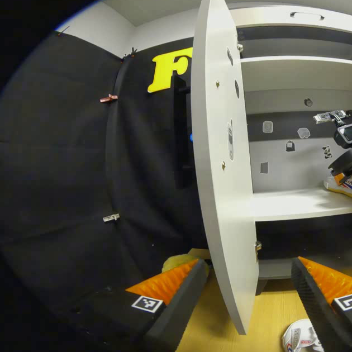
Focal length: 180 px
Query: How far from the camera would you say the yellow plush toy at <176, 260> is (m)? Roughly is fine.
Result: ~0.58 metres
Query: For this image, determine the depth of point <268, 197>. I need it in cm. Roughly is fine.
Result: ~49 centimetres
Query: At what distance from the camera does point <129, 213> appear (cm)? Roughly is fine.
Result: ~96 centimetres
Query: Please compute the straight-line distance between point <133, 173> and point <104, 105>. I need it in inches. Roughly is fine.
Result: ~19 inches
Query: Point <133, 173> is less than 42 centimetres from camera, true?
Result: no
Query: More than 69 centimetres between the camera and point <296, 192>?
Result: no
